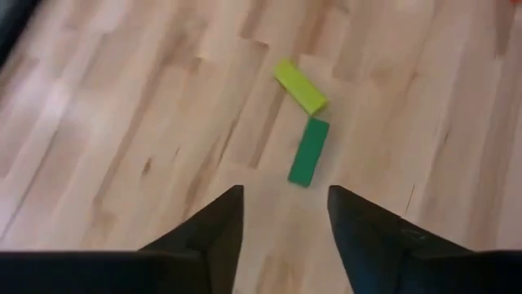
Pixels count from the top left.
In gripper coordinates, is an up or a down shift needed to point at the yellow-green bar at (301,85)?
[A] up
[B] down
[A] up
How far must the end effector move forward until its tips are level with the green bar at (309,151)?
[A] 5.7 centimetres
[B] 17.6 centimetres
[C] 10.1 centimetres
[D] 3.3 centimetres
[B] 17.6 centimetres
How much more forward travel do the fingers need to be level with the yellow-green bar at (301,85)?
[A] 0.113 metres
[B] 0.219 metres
[B] 0.219 metres
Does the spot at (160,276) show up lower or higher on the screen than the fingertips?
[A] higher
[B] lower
[B] lower
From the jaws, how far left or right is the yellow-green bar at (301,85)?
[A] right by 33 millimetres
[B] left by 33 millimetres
[A] right by 33 millimetres
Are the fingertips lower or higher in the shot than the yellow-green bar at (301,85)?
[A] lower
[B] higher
[A] lower
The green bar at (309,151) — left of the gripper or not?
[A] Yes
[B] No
[B] No
